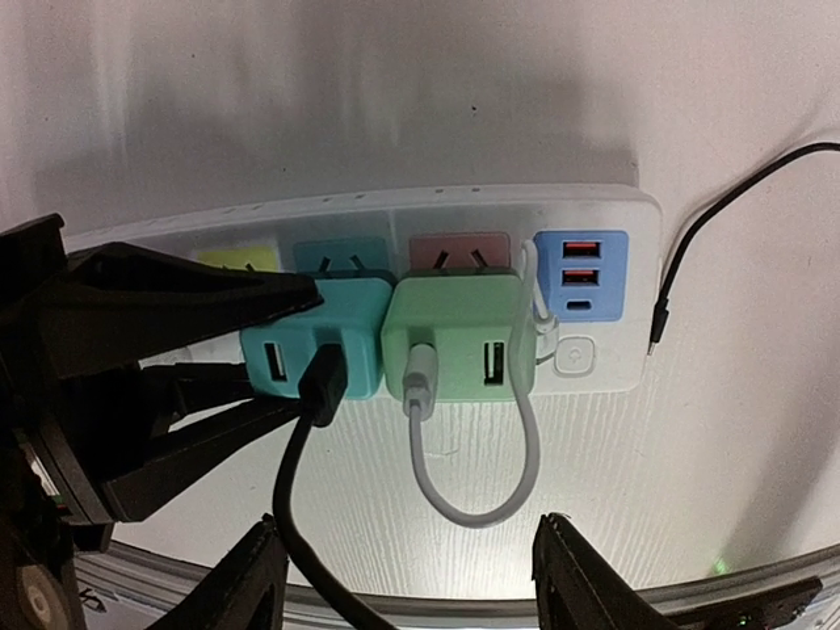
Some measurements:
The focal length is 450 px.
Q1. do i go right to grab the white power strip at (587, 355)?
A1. Yes

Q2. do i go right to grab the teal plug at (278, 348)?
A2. No

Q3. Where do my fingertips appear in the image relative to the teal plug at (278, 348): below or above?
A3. Below

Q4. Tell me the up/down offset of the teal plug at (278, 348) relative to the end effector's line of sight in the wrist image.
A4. Up: 2.3 centimeters

